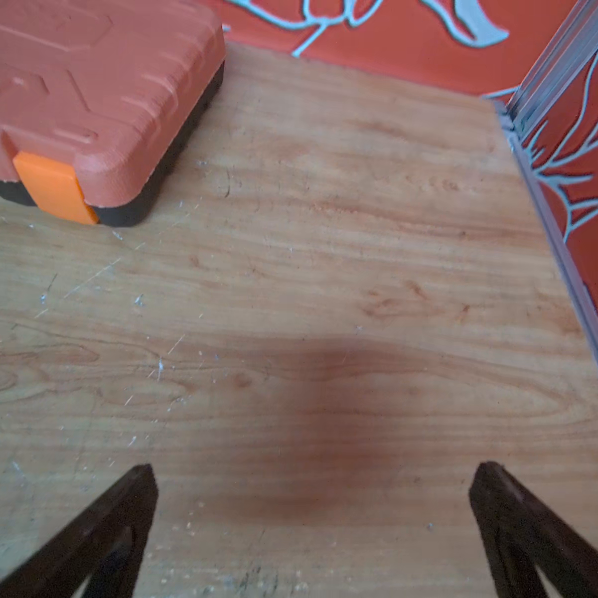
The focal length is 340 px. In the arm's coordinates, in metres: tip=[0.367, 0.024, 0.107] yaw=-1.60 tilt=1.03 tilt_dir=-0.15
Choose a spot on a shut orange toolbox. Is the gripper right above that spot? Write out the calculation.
Shut orange toolbox: at (29, 98)
Spot straight below the gripper: (281, 497)
Offset right in the picture ~ -0.163 m
Offset up in the picture ~ 0.180 m
Picture right, in the arm's axes = (cos(yaw), sin(yaw)) = (cos(-1.60), sin(-1.60)) = (-0.029, -1.000)
Picture up, in the arm's axes = (-sin(yaw), cos(yaw)) = (1.000, -0.029)
Move = offset right * picture right + offset up * picture up = -0.163 * (-0.029, -1.000) + 0.180 * (1.000, -0.029) = (0.185, 0.158) m
Target = tip + move = (0.367, 0.024) + (0.185, 0.158) = (0.552, 0.182) m
Distance to move = sqrt(0.185**2 + 0.158**2) = 0.243 m
Lined up (within 0.02 m)? 0.243 >= 0.02, so no
